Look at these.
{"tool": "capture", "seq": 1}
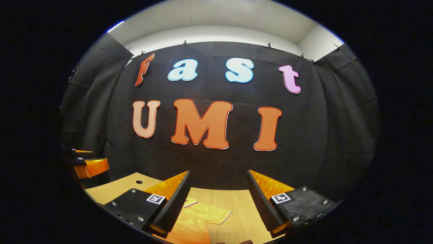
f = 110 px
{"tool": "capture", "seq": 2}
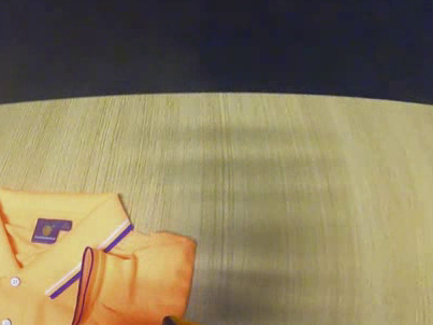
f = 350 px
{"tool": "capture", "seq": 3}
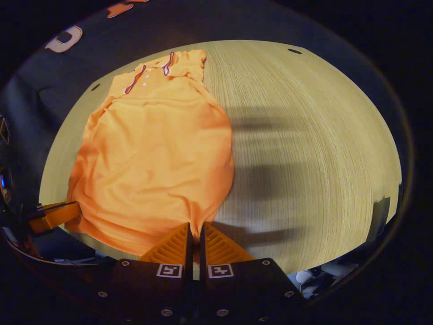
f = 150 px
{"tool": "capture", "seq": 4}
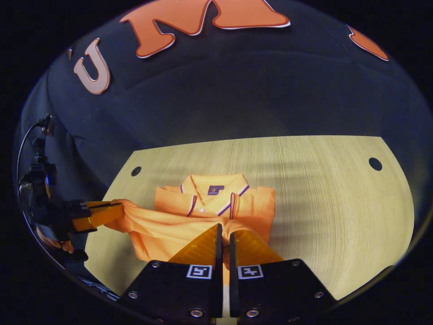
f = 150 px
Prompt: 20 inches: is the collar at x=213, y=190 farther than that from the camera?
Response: No.

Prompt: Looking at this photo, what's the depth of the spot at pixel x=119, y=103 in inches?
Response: That's 15.4 inches.

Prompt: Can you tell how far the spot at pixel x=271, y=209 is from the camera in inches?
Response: 10.3 inches or so.

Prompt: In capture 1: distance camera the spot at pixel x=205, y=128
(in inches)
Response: I'd estimate 23.8 inches.

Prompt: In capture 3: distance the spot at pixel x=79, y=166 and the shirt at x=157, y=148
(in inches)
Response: My estimate is 6.6 inches.

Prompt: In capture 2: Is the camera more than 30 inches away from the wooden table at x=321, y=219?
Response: No.

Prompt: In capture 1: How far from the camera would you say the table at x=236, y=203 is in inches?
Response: Close to 18.0 inches.

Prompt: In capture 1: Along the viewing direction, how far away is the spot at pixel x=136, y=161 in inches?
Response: Estimated at 25.4 inches.

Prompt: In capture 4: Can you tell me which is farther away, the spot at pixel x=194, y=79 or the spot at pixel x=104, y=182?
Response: The spot at pixel x=104, y=182, by depth.

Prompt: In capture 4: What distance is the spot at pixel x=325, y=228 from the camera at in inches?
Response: Depth: 7.1 inches.

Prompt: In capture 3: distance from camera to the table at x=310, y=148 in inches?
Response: That's 5.8 inches.

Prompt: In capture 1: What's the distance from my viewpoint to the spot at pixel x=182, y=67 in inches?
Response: About 24.8 inches from the camera.

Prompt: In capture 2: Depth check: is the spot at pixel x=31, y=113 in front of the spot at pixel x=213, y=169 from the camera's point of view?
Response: No.

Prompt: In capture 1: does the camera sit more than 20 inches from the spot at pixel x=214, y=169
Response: Yes.

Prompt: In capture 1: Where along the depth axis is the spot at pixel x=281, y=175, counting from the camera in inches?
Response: It's about 23.5 inches away.

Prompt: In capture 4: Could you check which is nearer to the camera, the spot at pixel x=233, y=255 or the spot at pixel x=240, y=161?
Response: The spot at pixel x=233, y=255 is closest.

